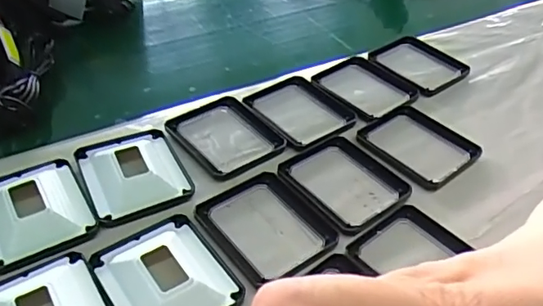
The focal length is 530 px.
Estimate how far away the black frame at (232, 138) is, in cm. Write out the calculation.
Edge pixels: (165, 124), (285, 146)
Real span ≈ 9.7 cm
Span in pixels = √((285 - 165)² + (146 - 124)²) = 122 px
Distance from the camera = focal length × real span / span in pixels = 530 × 9.7 / 122 = 42.1 cm
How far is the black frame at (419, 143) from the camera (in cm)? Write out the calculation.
Edge pixels: (356, 135), (481, 151)
Real span ≈ 10.1 cm
Span in pixels = √((481 - 356)² + (151 - 135)²) = 126 px
Distance from the camera = focal length × real span / span in pixels = 530 × 10.1 / 126 = 42.5 cm
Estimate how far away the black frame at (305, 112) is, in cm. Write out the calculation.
Edge pixels: (243, 99), (355, 122)
Real span ≈ 9.7 cm
Span in pixels = √((355 - 243)² + (122 - 99)²) = 114 px
Distance from the camera = focal length × real span / span in pixels = 530 × 9.7 / 114 = 45.1 cm
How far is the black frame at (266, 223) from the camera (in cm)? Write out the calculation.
Edge pixels: (230, 188), (302, 270)
Real span ≈ 7.2 cm
Span in pixels = √((302 - 230)² + (270 - 188)²) = 109 px
Distance from the camera = focal length × real span / span in pixels = 530 × 7.2 / 109 = 35.0 cm
